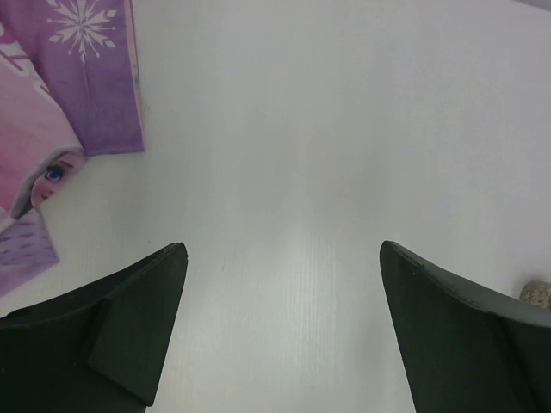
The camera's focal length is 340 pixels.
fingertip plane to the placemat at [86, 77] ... 25 cm
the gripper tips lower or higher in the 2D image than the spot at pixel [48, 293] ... higher
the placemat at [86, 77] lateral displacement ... left by 21 cm
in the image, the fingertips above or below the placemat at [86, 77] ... below
